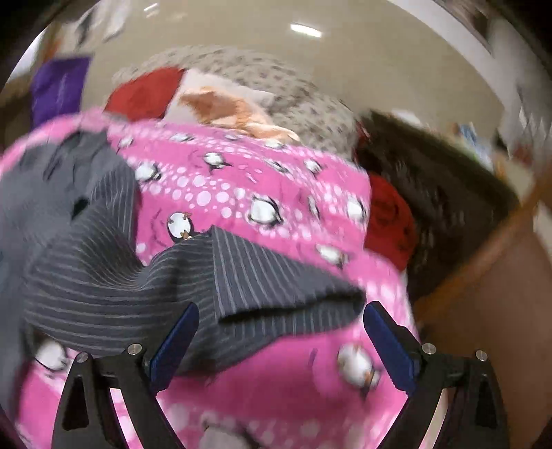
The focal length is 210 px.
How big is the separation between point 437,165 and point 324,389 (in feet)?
2.157

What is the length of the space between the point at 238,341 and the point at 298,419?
0.072 m

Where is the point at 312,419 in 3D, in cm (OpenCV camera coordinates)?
(2.4, 11.9, 10.5)

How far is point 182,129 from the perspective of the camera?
1.192ft

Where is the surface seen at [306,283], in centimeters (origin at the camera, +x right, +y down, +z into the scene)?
(2.2, 3.1, 16.0)

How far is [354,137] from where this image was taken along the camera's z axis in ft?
2.702

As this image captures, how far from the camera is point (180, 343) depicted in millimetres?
81

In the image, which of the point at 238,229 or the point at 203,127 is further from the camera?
the point at 203,127

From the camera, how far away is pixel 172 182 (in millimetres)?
249

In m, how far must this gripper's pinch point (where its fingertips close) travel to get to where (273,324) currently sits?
0.032

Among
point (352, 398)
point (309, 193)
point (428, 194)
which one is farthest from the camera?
point (428, 194)

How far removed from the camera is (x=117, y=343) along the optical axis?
0.098 m

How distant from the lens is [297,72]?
27.14 inches

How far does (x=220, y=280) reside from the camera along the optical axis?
0.152 metres

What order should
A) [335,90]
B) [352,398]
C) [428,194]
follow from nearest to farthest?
[352,398], [428,194], [335,90]

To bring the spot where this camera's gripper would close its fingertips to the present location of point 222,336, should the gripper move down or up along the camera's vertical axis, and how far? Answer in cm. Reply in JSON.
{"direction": "down", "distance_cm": 3.0}

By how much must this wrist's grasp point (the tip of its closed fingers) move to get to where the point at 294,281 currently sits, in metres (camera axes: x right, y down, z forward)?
(0.011, -0.007, 0.031)

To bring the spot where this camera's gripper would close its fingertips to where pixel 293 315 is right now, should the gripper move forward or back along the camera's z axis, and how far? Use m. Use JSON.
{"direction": "forward", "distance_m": 0.025}

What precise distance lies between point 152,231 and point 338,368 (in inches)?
8.97

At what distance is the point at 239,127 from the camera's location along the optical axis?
0.551m

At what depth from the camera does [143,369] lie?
54 millimetres

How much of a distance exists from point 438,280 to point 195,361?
1.692 ft

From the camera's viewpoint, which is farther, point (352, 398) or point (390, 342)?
point (352, 398)

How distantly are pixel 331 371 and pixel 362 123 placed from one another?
120.7cm

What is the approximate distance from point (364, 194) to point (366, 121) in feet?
2.873

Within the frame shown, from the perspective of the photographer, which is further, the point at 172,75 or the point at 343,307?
the point at 172,75

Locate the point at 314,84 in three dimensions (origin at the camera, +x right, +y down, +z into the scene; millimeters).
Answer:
(159, -694, 728)
